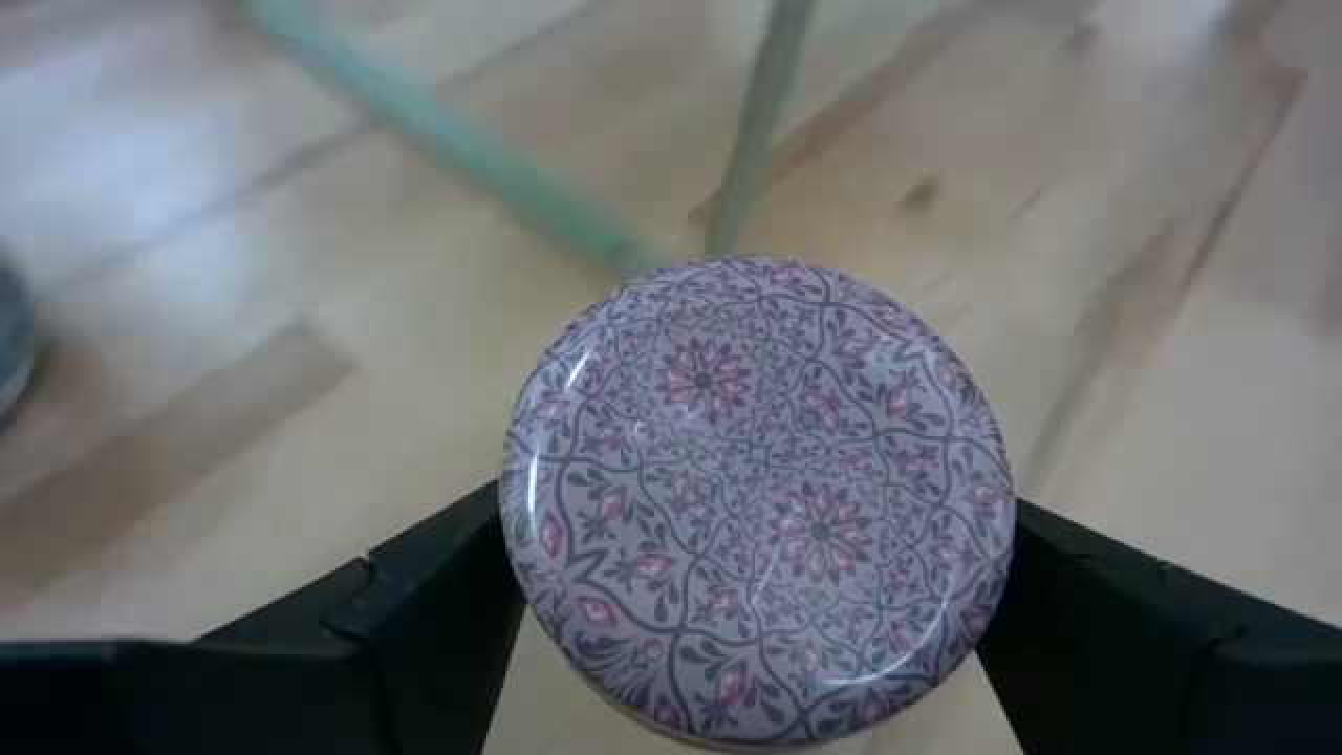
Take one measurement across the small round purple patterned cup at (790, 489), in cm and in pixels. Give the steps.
Real size ≈ 5.8 cm
Edge pixels: (526, 590), (990, 413)
Size in pixels = √((990 − 526)² + (590 − 413)²) = 497 px
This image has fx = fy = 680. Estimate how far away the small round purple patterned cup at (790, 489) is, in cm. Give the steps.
Depth = focal length × real size / size in pixels = 680 × 5.8 / 497 = 7.9 cm
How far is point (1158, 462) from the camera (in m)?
0.20
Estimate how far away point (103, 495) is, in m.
0.15
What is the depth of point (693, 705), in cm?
6.7
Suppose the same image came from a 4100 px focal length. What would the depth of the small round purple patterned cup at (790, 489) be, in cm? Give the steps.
Depth = focal length × real size / size in pixels = 4100 × 5.8 / 497 = 47.8 cm
